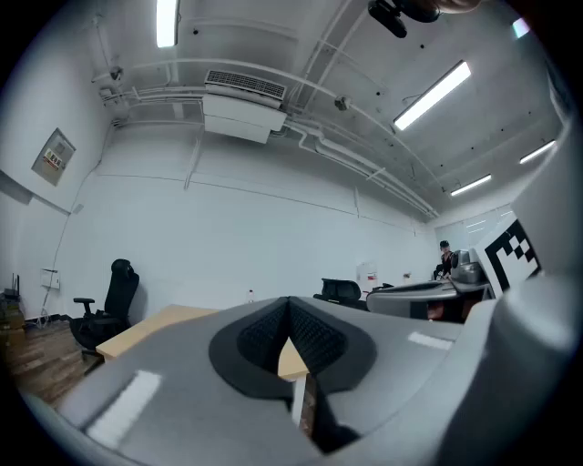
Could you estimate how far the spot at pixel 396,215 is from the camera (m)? 3.13 meters
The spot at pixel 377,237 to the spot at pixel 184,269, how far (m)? 3.13 meters
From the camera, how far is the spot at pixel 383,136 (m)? 2.31 meters
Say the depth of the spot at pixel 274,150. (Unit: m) 1.99 meters
